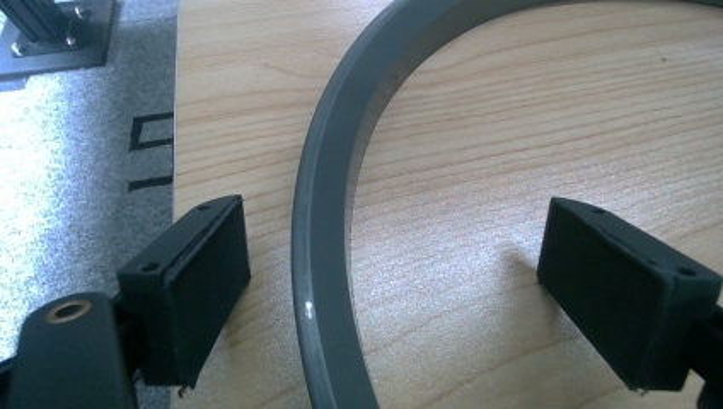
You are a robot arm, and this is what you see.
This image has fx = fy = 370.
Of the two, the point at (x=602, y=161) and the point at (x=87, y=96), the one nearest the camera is the point at (x=602, y=161).
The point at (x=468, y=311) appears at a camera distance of 3.9 inches.
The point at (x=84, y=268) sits 29.1 inches from the camera.
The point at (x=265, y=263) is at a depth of 4.1 inches.
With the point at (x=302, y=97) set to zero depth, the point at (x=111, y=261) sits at 24.2 inches.
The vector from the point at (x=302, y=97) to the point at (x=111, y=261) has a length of 31.5 inches.
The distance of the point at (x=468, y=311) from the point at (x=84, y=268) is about 34.4 inches.
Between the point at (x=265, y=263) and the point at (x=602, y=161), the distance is 4.4 inches.
